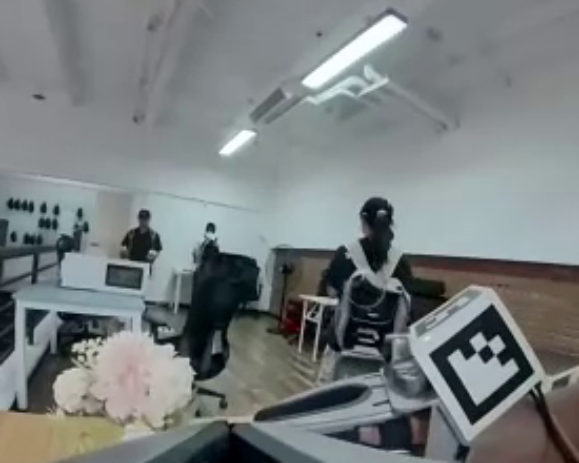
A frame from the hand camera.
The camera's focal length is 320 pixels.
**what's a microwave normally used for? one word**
heating

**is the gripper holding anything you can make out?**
nothing clearly visible

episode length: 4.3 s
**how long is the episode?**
4.3 seconds

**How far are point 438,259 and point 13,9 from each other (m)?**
5.46

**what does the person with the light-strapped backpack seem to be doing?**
standing, facing away from the camera

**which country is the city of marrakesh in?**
morocco

